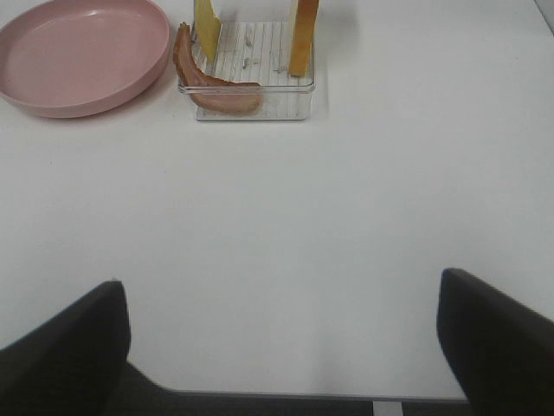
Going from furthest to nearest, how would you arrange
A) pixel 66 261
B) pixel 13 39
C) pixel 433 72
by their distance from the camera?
pixel 13 39
pixel 433 72
pixel 66 261

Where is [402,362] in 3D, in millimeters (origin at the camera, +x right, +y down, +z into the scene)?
(86, 118, 302)

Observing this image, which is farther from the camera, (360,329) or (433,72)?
(433,72)

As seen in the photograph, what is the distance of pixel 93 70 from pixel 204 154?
0.176 metres

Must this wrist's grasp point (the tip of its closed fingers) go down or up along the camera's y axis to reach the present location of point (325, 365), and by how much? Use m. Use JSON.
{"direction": "down", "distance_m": 0.089}

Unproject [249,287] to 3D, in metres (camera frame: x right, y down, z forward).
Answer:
(-0.021, 0.074, 0.336)

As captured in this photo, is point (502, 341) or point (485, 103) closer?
point (502, 341)

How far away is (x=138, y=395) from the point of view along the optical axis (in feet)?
0.977

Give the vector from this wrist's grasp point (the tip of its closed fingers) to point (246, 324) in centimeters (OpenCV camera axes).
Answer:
(-2.3, 6.6, 20.0)

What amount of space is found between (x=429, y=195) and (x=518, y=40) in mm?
244

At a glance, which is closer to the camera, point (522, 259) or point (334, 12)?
point (522, 259)

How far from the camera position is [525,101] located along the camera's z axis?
1.422 feet

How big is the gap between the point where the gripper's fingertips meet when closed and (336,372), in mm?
206

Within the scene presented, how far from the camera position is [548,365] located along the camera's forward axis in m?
0.076

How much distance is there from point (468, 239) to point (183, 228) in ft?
0.771

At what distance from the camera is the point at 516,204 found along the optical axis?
1.208ft

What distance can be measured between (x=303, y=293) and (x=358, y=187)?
11.0 centimetres

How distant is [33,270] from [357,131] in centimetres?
30.8

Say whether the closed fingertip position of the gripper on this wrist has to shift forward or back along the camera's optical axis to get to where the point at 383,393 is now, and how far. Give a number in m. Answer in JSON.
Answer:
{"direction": "forward", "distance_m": 0.171}

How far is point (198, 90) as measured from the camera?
40.6 cm

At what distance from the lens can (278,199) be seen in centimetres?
38.0

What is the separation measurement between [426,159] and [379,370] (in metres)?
0.194

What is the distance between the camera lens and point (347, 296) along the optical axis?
329mm

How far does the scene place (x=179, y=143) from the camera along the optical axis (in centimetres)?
42.2

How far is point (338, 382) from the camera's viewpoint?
296 millimetres

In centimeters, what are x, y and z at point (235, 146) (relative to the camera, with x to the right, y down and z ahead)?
(-4.1, -4.4, 41.6)

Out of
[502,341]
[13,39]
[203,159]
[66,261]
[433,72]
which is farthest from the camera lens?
[13,39]
